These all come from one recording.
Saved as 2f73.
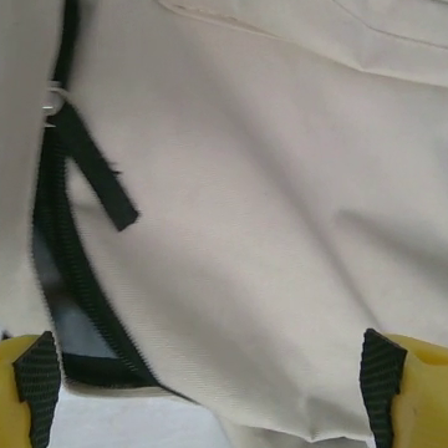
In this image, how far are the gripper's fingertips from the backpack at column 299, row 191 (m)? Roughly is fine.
It's 0.13 metres.

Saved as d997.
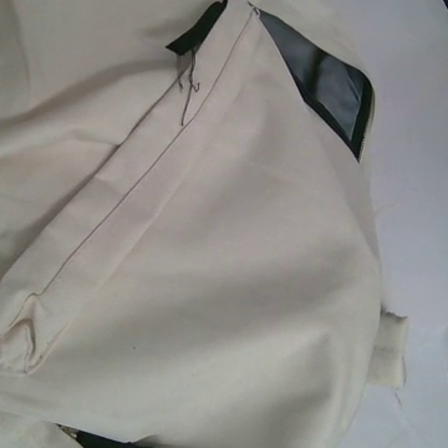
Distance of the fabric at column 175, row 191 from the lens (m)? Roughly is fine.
0.28 metres or so.

